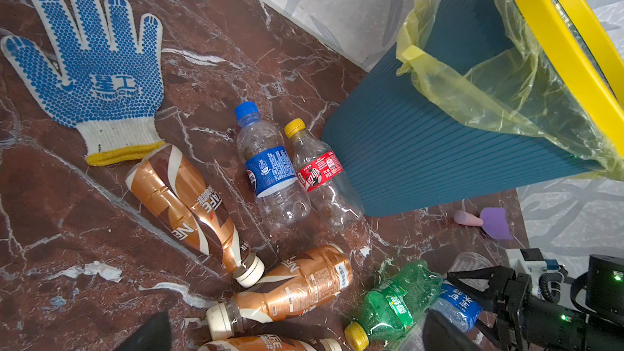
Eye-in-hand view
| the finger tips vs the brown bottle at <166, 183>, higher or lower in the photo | lower |
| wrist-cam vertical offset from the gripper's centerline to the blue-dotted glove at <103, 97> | 3 cm up |
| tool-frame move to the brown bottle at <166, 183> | 12 cm to the left; 3 cm down; 16 cm forward |
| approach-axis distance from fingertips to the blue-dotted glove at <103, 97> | 25 cm |
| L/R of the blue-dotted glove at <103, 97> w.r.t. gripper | left |
